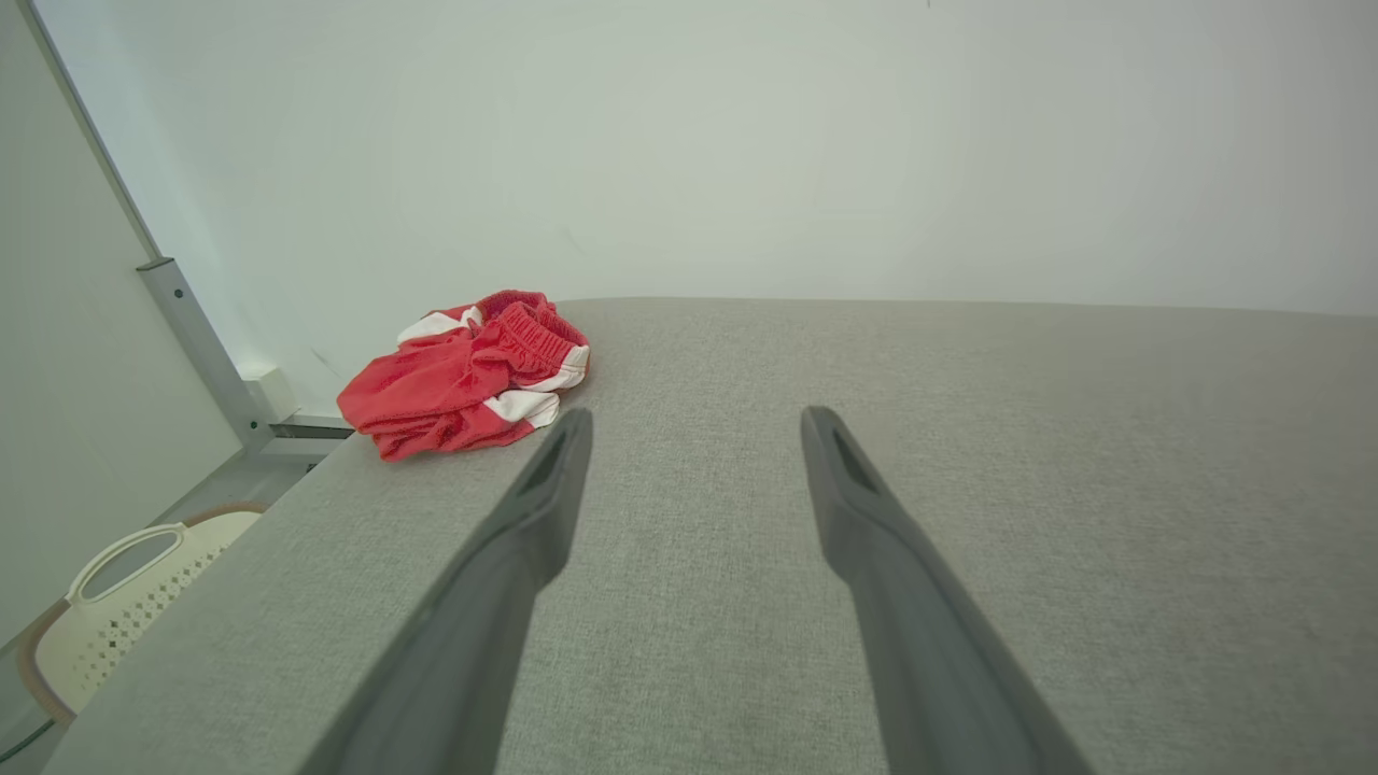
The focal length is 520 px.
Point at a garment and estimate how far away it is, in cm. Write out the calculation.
Position in the image: (452, 394)
Edge pixels: (343, 415), (587, 343)
Size in pixels = √((587 − 343)² + (415 − 343)²) = 254 px
True size ≈ 15.2 cm
Distance from the camera = focal length × true size ÷ size in pixels = 520 × 15.2 ÷ 254 = 31.1 cm
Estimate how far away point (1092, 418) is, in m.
0.29
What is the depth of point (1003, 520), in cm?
23.4
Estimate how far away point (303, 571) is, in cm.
25.7
